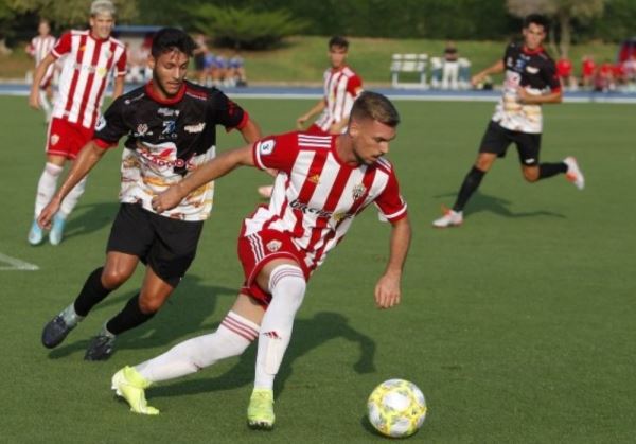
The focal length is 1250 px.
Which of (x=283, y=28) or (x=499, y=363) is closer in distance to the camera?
(x=499, y=363)

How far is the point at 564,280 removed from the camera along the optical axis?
33.7ft

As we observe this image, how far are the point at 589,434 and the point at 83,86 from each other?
6924 millimetres

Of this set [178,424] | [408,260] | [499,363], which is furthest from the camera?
[408,260]

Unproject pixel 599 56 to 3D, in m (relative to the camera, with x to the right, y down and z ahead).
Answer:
(13.52, -7.94, 60.25)

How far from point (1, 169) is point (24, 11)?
41.5m

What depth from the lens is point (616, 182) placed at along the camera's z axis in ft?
57.8

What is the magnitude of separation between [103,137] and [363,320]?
8.07 ft

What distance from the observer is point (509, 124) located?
1320 centimetres

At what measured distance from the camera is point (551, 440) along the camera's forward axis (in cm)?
588

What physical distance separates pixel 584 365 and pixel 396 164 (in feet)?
40.5

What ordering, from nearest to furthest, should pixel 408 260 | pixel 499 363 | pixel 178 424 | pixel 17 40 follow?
pixel 178 424, pixel 499 363, pixel 408 260, pixel 17 40

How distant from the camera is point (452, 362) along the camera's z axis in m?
7.37

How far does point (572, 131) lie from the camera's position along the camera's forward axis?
27156 mm

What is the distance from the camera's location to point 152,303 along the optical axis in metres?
7.09

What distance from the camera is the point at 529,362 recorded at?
292 inches

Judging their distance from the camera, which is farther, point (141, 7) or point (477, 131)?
point (141, 7)

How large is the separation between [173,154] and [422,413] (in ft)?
7.25

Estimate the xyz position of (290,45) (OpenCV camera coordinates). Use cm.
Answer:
(-128, -840, 5950)

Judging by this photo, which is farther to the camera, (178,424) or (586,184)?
(586,184)

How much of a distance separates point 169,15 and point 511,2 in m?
16.7

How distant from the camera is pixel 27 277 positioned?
989cm

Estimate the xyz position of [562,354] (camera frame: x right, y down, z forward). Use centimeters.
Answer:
(149, 81, 764)
